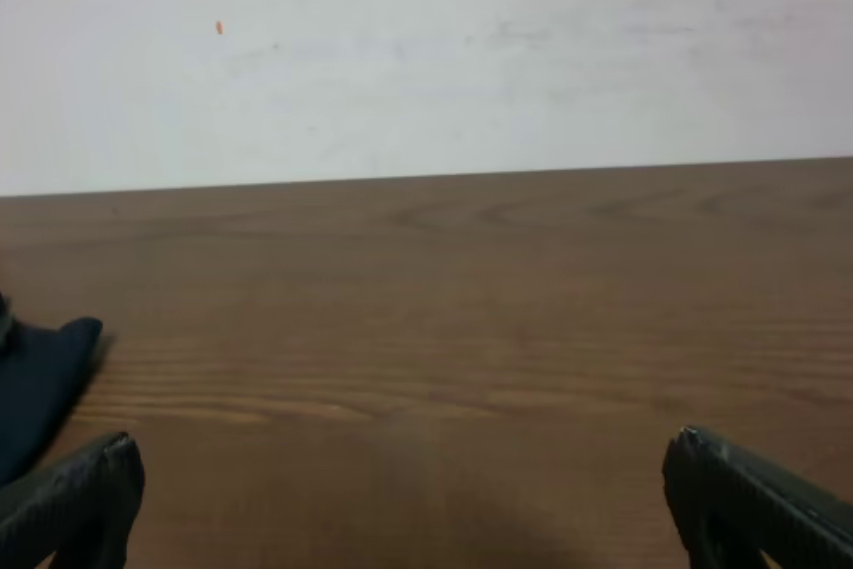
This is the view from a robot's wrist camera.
Query: For alignment with the black fabric seen at [29, 379], is a left correction of the hand required?
Result: Yes
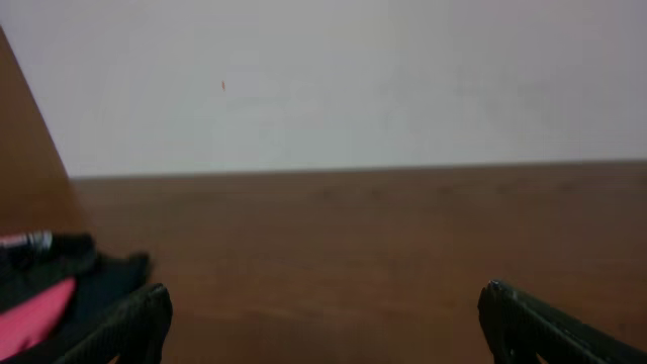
Query: For alignment with the black fabric seen at [36, 264], is a left correction of the hand required?
Result: Yes
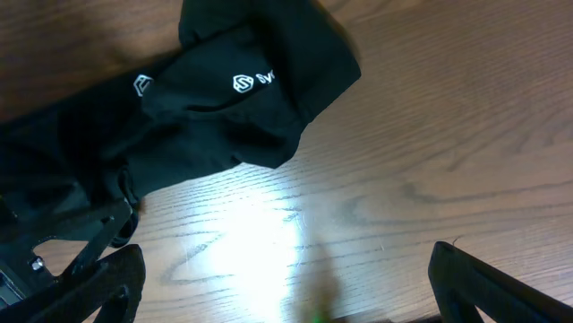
Query: For alignment with the black garment seen at [114, 144], is a left correction of the hand required?
Result: Yes
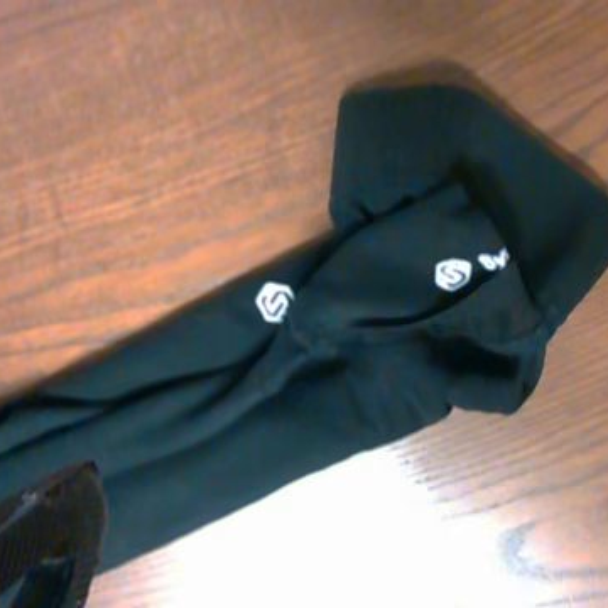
Query: For alignment with the black garment seen at [235, 399], is a left correction of the hand required?
Result: Yes
